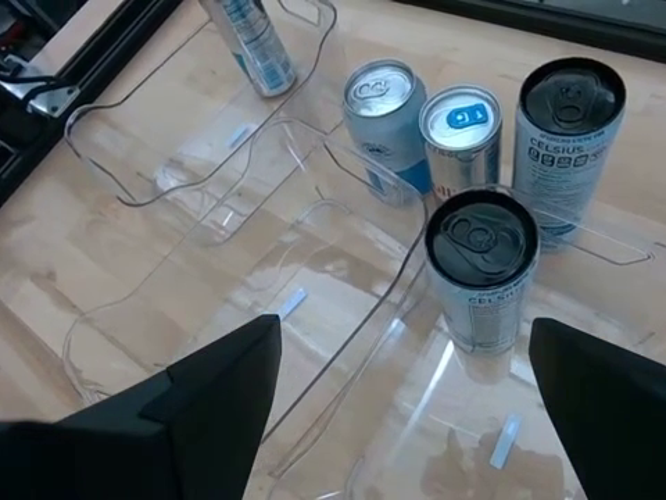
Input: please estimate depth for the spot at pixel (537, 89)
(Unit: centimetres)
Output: 24.7 cm
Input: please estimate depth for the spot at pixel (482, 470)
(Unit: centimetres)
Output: 31.1 cm
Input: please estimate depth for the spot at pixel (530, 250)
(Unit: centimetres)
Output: 20.9 cm
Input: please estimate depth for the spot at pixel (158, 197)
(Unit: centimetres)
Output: 52.3 cm
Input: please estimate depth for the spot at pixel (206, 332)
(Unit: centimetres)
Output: 43.1 cm
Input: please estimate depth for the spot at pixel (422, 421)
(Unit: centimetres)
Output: 33.8 cm
